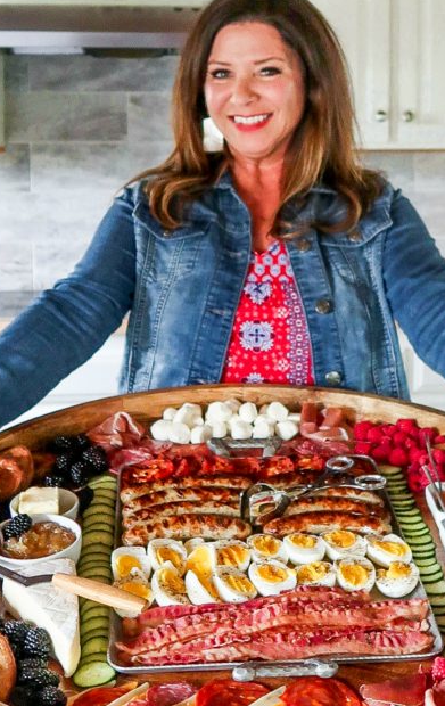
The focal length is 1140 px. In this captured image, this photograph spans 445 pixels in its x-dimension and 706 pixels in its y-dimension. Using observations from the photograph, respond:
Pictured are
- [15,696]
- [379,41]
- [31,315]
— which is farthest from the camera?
[379,41]

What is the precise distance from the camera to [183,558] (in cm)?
142

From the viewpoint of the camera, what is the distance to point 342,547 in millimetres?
1454

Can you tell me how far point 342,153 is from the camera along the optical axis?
7.10 ft

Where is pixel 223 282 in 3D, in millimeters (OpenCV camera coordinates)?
(2, -132, 2139)

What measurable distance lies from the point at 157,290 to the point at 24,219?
1.88 meters

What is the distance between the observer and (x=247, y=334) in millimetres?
2140

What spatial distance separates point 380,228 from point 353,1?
158cm

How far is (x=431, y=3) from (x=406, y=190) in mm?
729

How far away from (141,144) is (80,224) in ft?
1.15

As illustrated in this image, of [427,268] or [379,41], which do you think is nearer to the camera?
[427,268]

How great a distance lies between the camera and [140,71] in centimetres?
382

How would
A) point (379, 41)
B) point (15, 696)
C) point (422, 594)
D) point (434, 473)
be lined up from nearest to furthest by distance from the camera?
1. point (15, 696)
2. point (422, 594)
3. point (434, 473)
4. point (379, 41)

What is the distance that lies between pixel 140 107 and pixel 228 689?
2.96 meters

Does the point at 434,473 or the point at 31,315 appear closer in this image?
the point at 434,473

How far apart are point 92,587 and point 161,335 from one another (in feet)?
3.06

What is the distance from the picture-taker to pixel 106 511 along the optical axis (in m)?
1.59

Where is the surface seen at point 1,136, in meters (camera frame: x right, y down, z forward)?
(-0.72, -0.71, 3.69)

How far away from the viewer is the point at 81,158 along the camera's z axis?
153 inches

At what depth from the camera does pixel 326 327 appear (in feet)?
6.95

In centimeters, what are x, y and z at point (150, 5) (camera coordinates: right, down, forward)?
(-22, -105, 339)

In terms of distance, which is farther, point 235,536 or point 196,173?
point 196,173

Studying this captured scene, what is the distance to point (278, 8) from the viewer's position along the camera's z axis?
2085 mm
